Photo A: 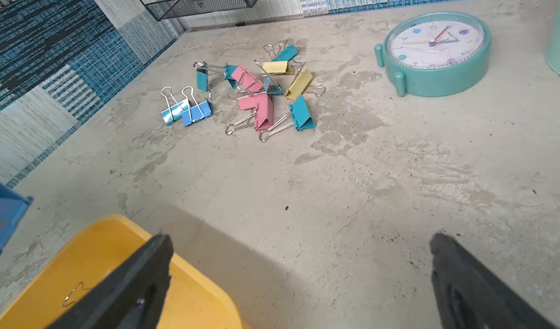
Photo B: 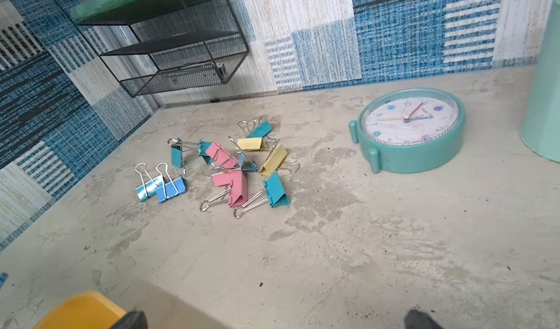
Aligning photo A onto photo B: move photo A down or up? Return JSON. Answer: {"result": "down"}
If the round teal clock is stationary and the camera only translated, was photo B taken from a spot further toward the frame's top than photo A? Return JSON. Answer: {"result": "yes"}
